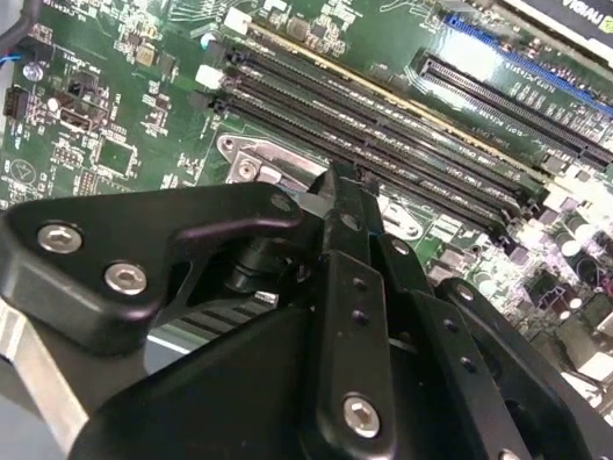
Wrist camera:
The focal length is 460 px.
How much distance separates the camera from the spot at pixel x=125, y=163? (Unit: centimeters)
21.3 cm
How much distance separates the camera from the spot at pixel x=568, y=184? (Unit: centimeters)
19.9 cm
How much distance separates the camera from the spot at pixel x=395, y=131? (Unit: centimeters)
19.2 cm
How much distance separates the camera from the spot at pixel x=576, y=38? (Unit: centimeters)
11.0 cm
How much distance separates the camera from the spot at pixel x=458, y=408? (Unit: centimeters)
7.3 cm
